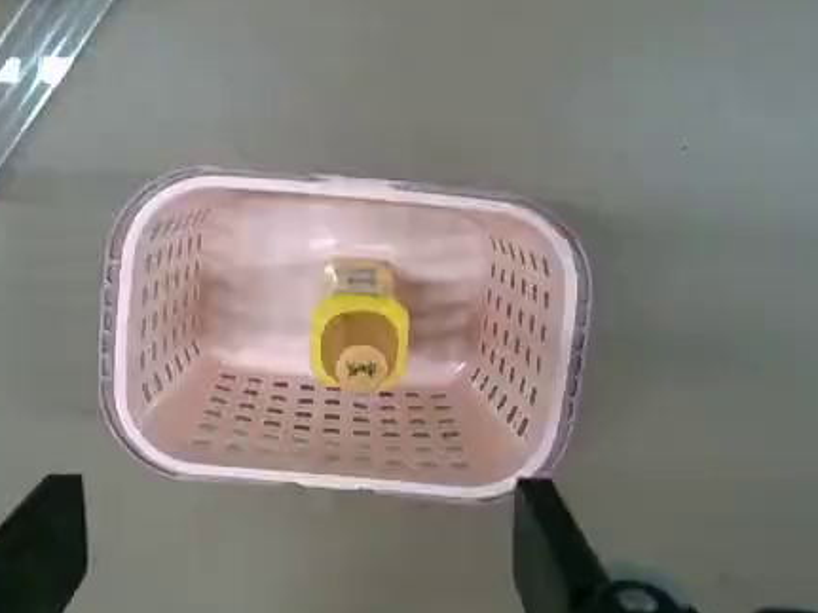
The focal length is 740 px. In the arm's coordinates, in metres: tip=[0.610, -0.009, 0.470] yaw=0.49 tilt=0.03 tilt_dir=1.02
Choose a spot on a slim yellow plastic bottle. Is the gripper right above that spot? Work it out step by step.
Slim yellow plastic bottle: pixel (353, 338)
Where the gripper would land: (326, 249)
Offset right in the picture ~ 0.017 m
Offset up in the picture ~ -0.033 m
Picture right, in the arm's axes = (cos(yaw), sin(yaw)) = (cos(0.49), sin(0.49)) = (0.882, 0.471)
Picture up, in the arm's axes = (-sin(yaw), cos(yaw)) = (-0.471, 0.882)
Move = offset right * picture right + offset up * picture up = 0.017 * (0.882, 0.471) + (-0.033) * (-0.471, 0.882) = (0.031, -0.021) m
Goal = tip + move = (0.610, -0.009) + (0.031, -0.021) = (0.641, -0.030) m
Distance to move = sqrt(0.031**2 + (-0.021)**2) = 0.037 m
Lined up (within 0.02 m)? 0.037 >= 0.02, so no
